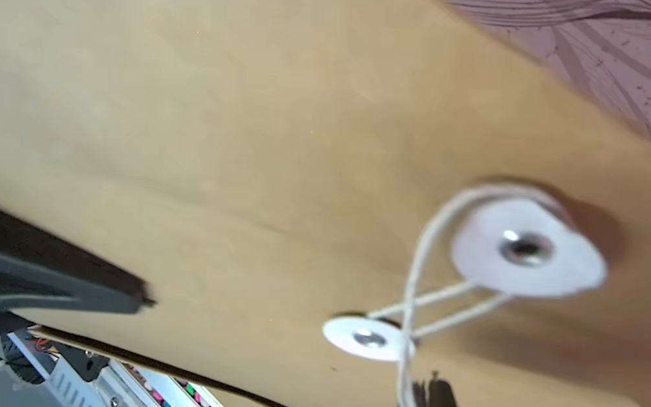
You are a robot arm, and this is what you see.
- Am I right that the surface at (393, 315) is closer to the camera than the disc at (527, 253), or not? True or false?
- false
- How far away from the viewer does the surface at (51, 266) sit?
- 12.5 centimeters, roughly.
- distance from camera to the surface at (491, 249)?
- Maybe 6.4 centimeters.
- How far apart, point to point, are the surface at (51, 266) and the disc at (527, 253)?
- I get 11.3 centimeters.
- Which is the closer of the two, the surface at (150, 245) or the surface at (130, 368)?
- The surface at (150, 245) is closer to the camera.
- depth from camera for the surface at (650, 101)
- It's about 24.0 centimeters away.
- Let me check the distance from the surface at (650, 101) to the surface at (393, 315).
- That's roughly 25.1 centimeters.
